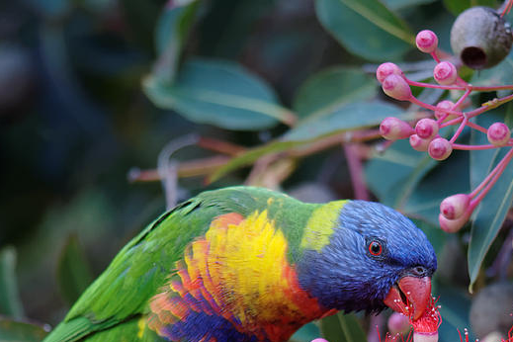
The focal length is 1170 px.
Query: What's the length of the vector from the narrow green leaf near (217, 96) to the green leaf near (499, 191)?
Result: 23.3cm
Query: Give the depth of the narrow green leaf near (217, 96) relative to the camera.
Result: 63.2cm
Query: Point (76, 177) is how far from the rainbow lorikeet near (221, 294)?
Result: 35.5cm
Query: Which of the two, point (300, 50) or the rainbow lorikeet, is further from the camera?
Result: point (300, 50)
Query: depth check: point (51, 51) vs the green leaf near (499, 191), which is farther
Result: point (51, 51)
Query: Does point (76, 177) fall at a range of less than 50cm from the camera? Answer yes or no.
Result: no
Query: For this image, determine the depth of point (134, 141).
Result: 82.6cm
